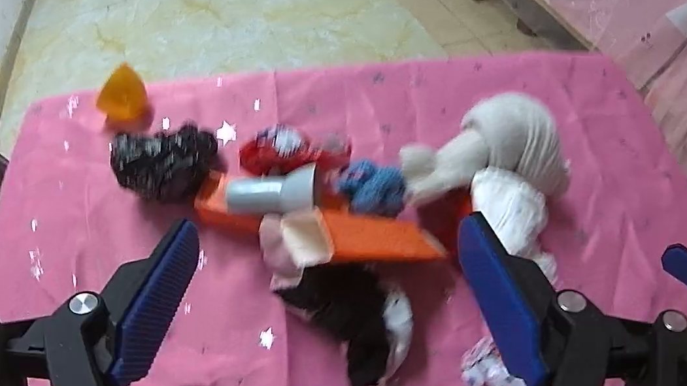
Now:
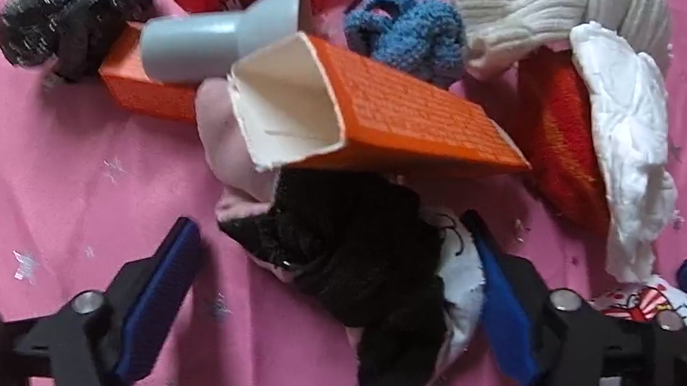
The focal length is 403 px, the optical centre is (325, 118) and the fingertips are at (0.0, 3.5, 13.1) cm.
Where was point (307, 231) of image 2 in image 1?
[317, 290]
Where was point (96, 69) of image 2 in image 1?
[190, 201]
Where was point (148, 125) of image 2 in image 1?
[221, 233]
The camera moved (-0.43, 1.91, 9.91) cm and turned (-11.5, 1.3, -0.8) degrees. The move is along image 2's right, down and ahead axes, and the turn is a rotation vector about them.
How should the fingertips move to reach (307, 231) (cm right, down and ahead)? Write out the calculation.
Same point in image 1: (317, 290)
Lens distortion: too large to triangulate
Estimated depth ≈ 8.4 cm
Right of the camera = (x − centre x) × depth ÷ focal length = (307 − 325) × 8.4 ÷ 403 = -0.4 cm
Down from the camera = (y − centre y) × depth ÷ focal length = (231 − 118) × 8.4 ÷ 403 = 2.4 cm
From the fingertips = (right, down, depth) − fingertips = (-0.4, 2.4, 8.4) − (0.0, 3.5, 13.1) = (-0.4, -1.1, -4.7) cm
If I closed now, would that point be between the fingertips? no
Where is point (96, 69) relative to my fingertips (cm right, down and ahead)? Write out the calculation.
Same point in image 1: (190, 201)
Lens distortion: too large to triangulate
Estimated depth ≈ 13.6 cm
Right of the camera ≈ -8.8 cm
Down from the camera ≈ -1.9 cm
From the fingertips = (right, down, depth) − fingertips = (-8.8, -1.9, 13.6) − (0.0, 3.5, 13.1) = (-8.8, -5.4, 0.5) cm
If I closed now, would that point be between the fingertips? no
